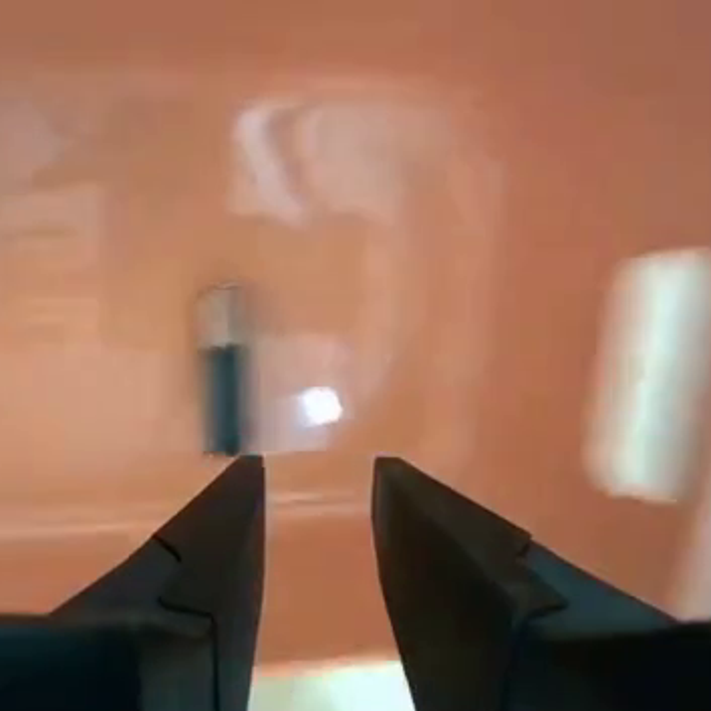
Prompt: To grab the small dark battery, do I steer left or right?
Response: Left for the small dark battery.

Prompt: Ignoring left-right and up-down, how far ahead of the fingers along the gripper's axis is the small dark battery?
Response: 2.6 inches ahead.

